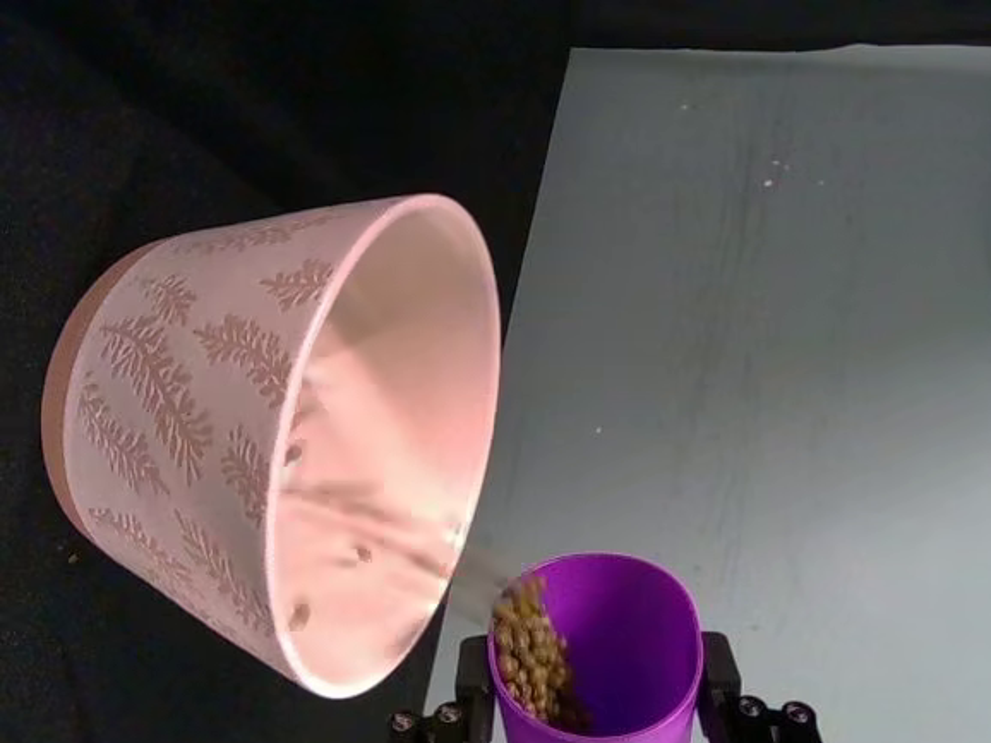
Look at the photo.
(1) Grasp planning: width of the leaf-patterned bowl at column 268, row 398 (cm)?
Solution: about 13.2 centimeters
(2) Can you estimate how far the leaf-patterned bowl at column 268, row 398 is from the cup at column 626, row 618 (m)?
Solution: about 0.101 meters
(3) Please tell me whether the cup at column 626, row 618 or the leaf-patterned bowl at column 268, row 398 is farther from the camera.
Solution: the cup
